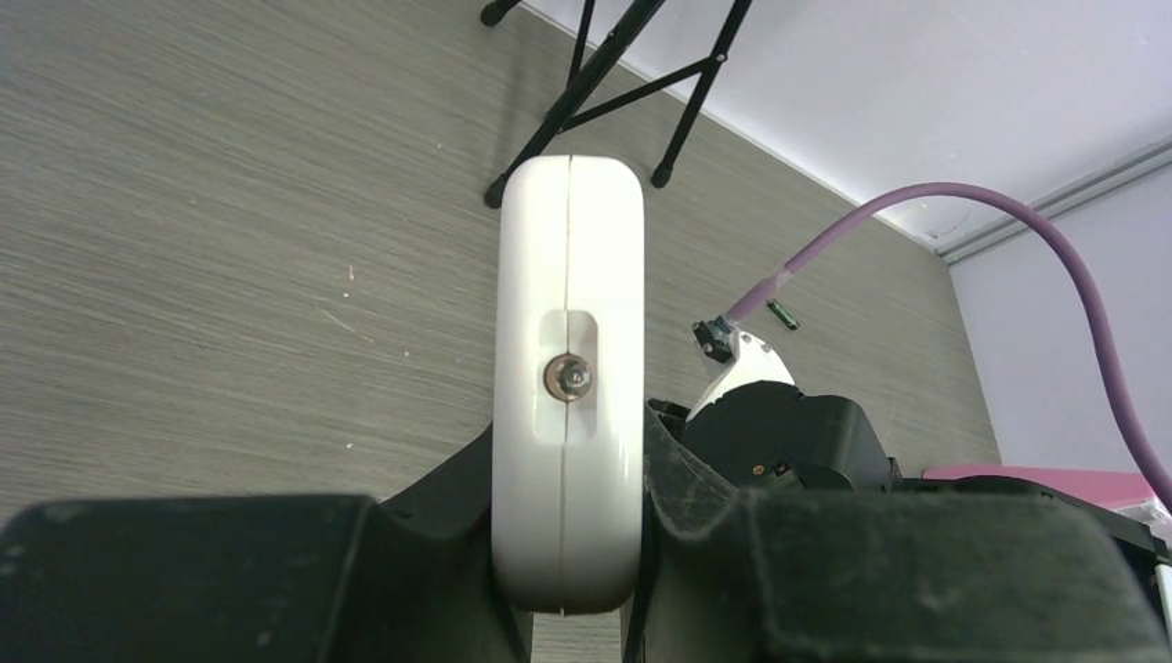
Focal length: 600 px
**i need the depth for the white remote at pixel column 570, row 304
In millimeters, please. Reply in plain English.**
In camera coordinates, the white remote at pixel column 570, row 304 has a depth of 75 mm.

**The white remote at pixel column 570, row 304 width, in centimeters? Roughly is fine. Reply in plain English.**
To grasp the white remote at pixel column 570, row 304, the gripper must open about 2 cm.

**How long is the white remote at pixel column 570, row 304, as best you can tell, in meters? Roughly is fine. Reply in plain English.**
The maximum extent of the white remote at pixel column 570, row 304 is roughly 0.06 m.

